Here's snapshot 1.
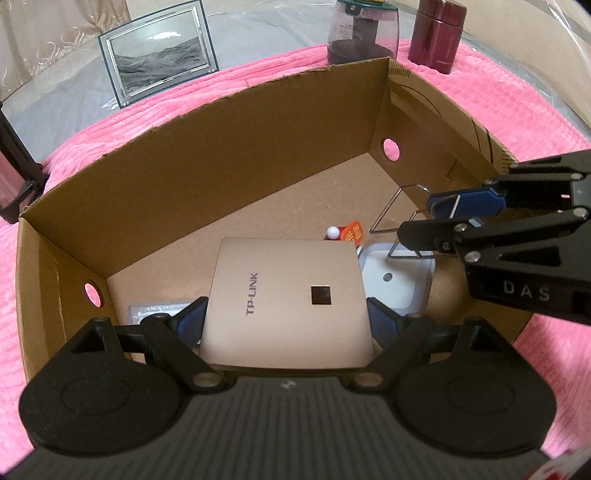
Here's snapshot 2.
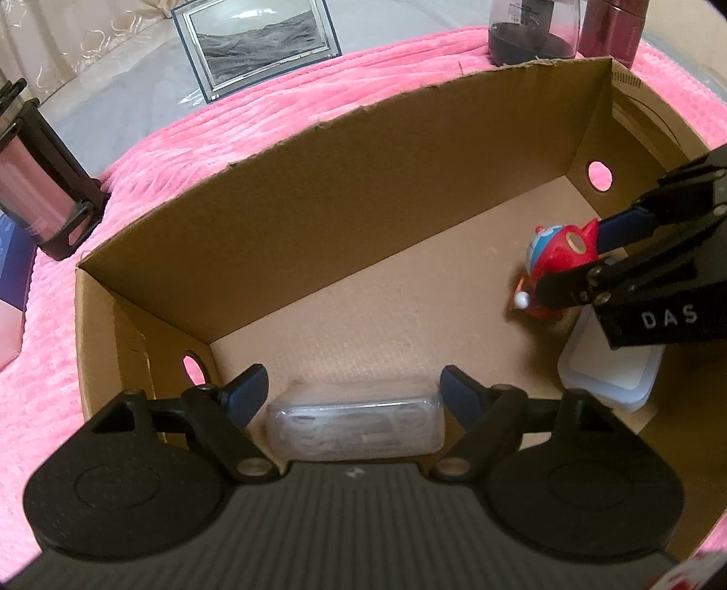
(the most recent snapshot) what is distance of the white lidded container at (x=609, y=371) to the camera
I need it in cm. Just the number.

14.7

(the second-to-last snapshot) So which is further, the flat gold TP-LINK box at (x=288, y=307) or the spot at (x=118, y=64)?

spot at (x=118, y=64)

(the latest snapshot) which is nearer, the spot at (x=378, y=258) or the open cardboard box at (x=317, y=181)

open cardboard box at (x=317, y=181)

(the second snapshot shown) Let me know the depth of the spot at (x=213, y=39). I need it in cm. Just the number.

35.5

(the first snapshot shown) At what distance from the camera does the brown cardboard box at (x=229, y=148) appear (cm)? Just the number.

20.2

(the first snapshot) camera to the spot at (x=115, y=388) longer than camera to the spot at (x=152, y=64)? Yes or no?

No

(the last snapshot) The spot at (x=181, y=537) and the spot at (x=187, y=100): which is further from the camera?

spot at (x=187, y=100)

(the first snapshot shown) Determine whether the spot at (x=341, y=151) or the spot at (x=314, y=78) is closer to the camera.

spot at (x=314, y=78)

